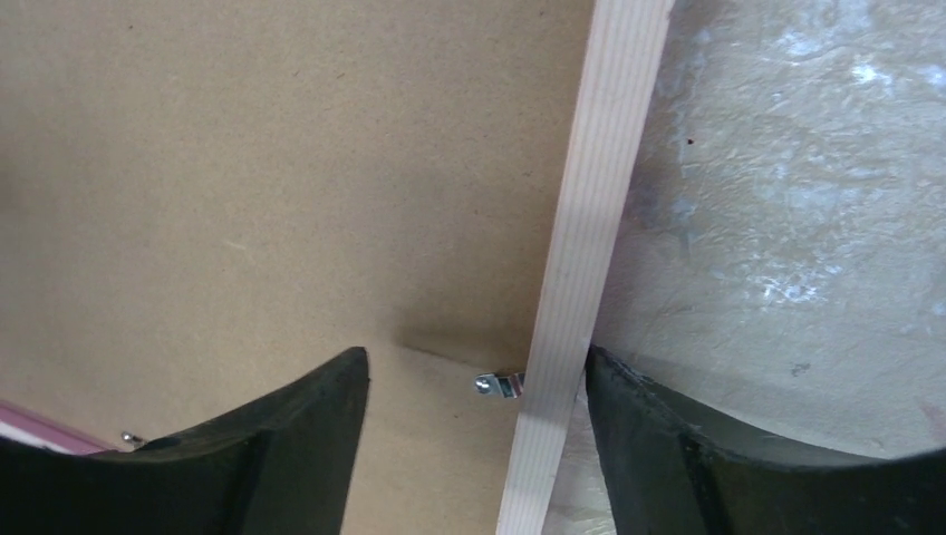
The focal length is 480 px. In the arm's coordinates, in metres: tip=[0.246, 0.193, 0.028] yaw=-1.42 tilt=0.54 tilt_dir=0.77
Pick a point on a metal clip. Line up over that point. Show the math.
Metal clip: pixel (498, 383)
Going straight down, the gripper lands at: (482, 339)
Error right in the picture ~ 0.007 m
Error up in the picture ~ -0.014 m
Picture right, in the arm's axes = (cos(yaw), sin(yaw)) = (cos(-1.42), sin(-1.42)) = (0.150, -0.989)
Picture up, in the arm's axes = (-sin(yaw), cos(yaw)) = (0.989, 0.150)
Move = error right * picture right + error up * picture up = 0.007 * (0.150, -0.989) + (-0.014) * (0.989, 0.150) = (-0.013, -0.009) m
Target = tip + move = (0.246, 0.193) + (-0.013, -0.009) = (0.233, 0.184) m
Length of the move = sqrt((-0.013)**2 + (-0.009)**2) = 0.016 m
Already lined up (within 0.02 m)? 0.016 < 0.02, so yes
